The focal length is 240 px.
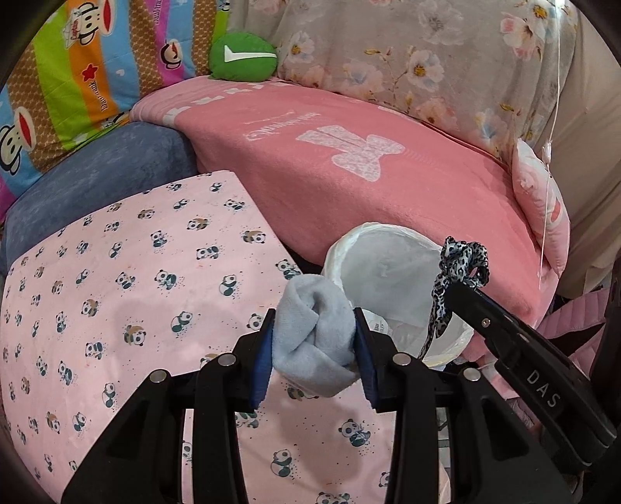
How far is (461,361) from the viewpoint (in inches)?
18.85

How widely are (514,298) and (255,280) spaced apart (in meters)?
0.473

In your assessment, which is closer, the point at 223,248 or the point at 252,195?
the point at 223,248

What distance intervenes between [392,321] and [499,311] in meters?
0.449

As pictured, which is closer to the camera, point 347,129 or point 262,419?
point 262,419

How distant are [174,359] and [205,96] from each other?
0.869 metres

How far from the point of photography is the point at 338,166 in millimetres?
442

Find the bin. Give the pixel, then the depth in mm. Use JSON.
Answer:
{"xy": [373, 237], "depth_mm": 400}

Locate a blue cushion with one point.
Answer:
(97, 171)

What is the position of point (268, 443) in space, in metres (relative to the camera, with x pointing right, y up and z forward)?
(-0.048, -0.191, 0.182)

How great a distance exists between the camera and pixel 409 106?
0.791 meters

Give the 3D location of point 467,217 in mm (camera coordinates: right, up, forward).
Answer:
(321, 78, 431)

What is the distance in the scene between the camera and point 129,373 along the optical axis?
18.8 centimetres

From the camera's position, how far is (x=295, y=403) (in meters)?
0.216

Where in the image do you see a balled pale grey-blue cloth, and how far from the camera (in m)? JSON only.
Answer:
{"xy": [316, 341], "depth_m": 0.096}

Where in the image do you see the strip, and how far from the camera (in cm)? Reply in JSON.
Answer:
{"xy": [462, 260], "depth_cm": 13.2}

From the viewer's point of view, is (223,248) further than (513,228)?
No

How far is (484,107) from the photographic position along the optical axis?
0.602 metres

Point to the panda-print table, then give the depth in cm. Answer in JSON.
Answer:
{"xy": [136, 295], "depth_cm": 25.2}

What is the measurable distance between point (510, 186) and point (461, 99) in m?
0.373

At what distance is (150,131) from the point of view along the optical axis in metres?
0.576

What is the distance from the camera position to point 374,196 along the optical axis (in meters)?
0.415
